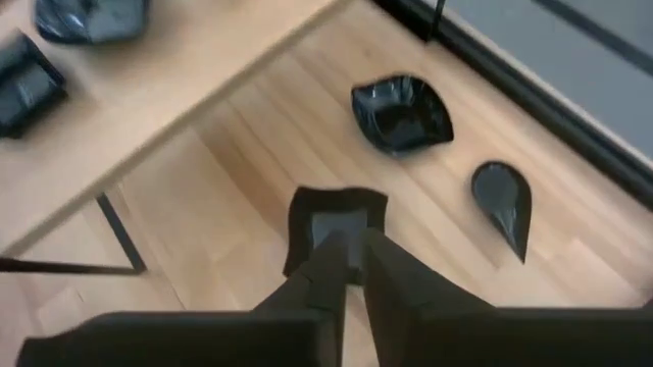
If someone looks at a mirrored copy of this photo, which side, right or left, should they search for the teardrop dish at pixel (502, 205)?
Left

Compared with the spot now at the image centre, does the teardrop dish at pixel (502, 205) slip out of the picture later or earlier when the camera turns left?
Earlier

